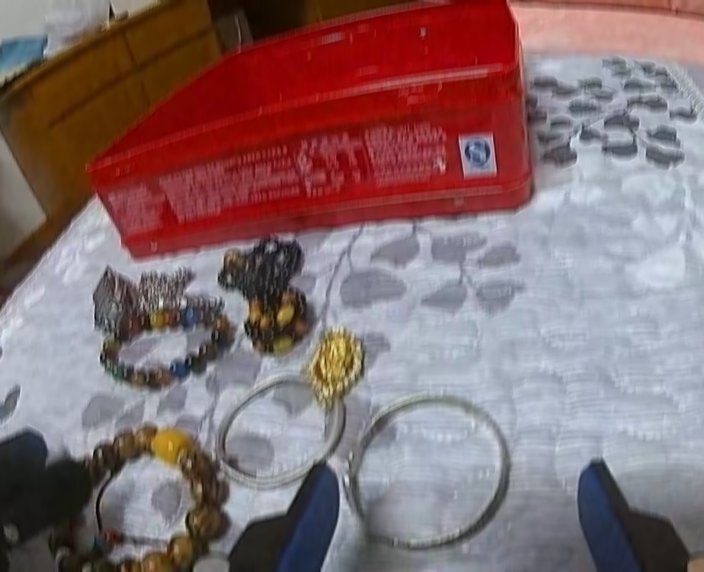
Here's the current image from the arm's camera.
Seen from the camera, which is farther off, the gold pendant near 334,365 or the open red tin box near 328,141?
the open red tin box

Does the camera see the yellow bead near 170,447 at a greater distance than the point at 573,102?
no

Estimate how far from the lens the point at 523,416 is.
about 142 mm

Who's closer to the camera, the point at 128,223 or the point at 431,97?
the point at 431,97

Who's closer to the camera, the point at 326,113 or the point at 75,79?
the point at 326,113

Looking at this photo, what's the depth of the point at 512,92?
about 190 mm

